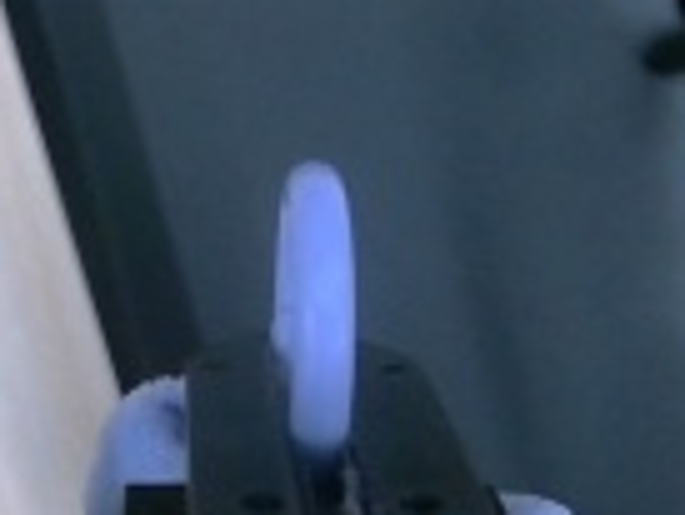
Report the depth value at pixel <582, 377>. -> 27.8 centimetres
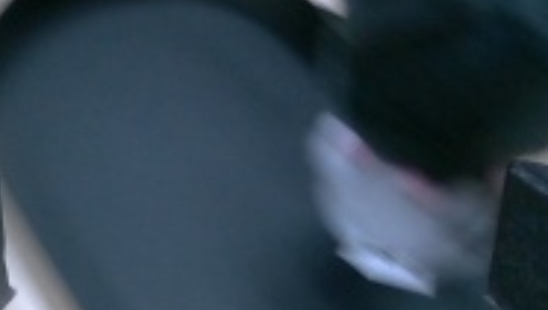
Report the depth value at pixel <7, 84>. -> 27.3 centimetres
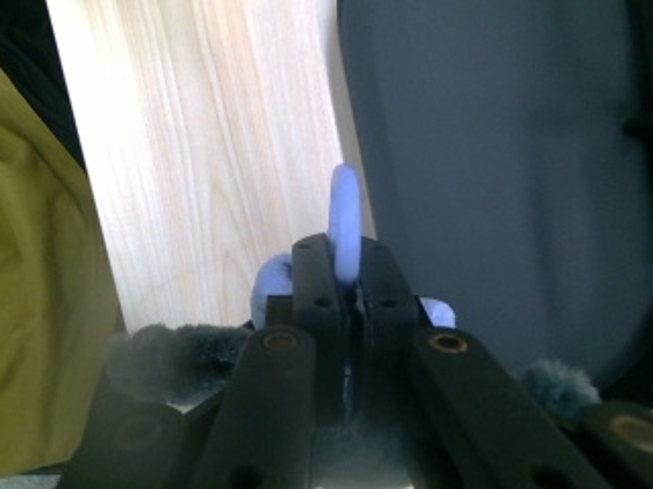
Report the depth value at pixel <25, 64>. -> 30.5 centimetres
